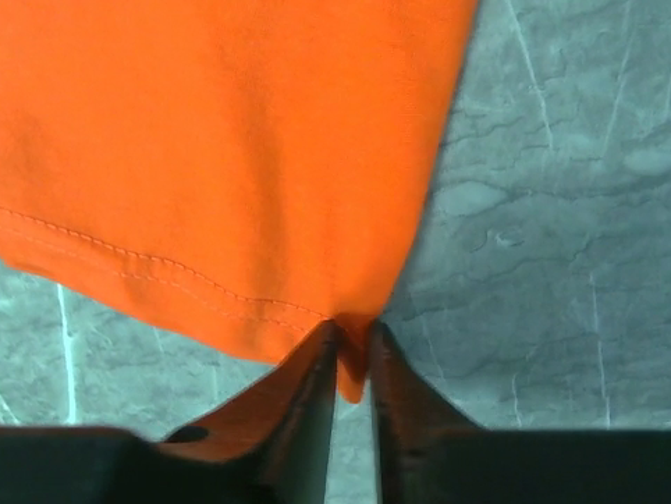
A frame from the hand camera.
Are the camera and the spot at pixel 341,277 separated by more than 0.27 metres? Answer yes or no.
no

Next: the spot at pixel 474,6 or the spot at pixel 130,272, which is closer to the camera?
spot at pixel 474,6

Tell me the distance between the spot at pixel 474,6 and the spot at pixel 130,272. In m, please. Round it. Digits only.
0.12

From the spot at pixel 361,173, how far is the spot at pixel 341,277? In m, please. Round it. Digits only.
0.03

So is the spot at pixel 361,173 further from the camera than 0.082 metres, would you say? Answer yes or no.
yes

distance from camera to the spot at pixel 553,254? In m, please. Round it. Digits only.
0.13

